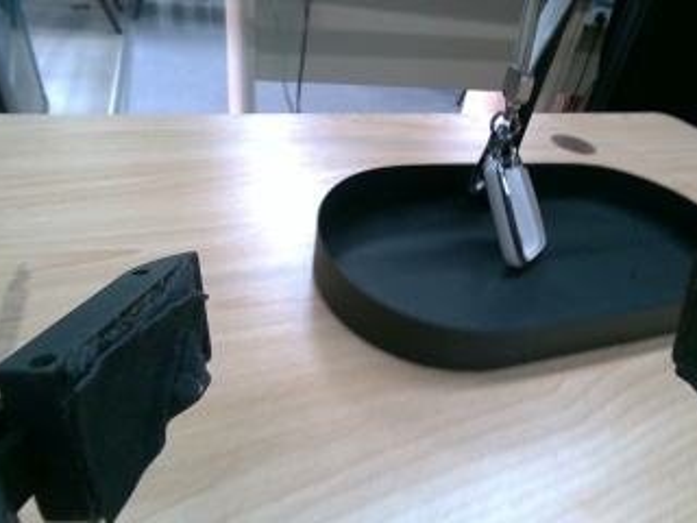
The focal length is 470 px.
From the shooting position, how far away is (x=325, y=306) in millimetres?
253

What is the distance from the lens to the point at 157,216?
0.301 metres

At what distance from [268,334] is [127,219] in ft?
0.420

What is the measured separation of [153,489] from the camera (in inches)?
6.73

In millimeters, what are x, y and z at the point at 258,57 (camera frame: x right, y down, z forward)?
(-272, -622, 1469)

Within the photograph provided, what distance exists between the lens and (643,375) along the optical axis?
0.234m

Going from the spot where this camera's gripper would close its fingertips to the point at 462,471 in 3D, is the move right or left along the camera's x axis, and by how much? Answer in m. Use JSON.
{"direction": "right", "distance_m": 0.026}

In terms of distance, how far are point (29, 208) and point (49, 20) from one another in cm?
328.8

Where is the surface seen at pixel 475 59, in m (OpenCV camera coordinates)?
(0.448, -0.707, 1.619)

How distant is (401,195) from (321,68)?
131.9 centimetres

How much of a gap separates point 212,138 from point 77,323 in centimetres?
35.3

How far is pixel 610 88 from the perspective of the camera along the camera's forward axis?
141.3 centimetres

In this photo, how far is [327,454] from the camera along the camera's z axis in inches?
7.36

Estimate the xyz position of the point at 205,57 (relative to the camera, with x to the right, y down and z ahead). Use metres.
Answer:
(-0.795, -1.148, 2.738)

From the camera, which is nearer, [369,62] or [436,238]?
[436,238]

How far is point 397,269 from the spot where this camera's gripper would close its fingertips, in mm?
169

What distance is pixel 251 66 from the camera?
1.498 m

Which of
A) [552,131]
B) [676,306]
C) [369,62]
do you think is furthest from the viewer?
[369,62]

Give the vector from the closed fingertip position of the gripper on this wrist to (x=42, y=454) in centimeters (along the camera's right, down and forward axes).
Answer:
(-5.7, 1.6, -5.1)

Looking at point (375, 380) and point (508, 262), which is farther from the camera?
point (508, 262)

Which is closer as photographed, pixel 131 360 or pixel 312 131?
pixel 131 360

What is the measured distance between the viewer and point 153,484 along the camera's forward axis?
0.565 ft

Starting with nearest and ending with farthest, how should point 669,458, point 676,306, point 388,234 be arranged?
point 669,458, point 676,306, point 388,234

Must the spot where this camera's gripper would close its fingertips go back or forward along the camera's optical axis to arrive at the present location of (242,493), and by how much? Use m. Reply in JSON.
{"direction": "forward", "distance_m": 0.060}

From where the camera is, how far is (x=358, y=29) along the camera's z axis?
1.460m

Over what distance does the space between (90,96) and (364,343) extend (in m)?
2.325

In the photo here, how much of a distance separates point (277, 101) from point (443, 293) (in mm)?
1723
